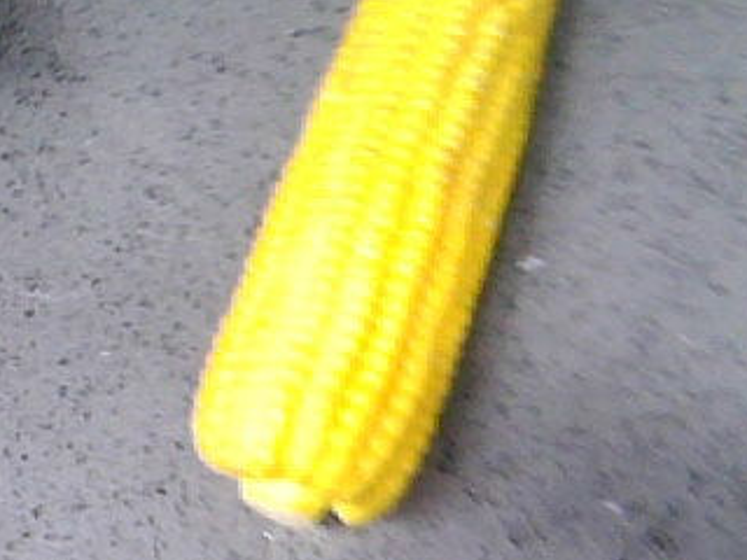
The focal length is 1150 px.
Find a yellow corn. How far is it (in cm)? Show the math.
Pixel: (323, 390)
Edge pixels: (299, 143), (501, 213)
Span in the image = √((501 − 299)² + (213 − 143)²) = 214 px
Real span ≈ 4.7 cm
Distance from the camera = focal length × real span / span in the image = 1150 × 4.7 / 214 = 25.3 cm
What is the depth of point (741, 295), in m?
0.272
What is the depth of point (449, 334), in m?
0.248
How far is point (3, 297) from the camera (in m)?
0.301
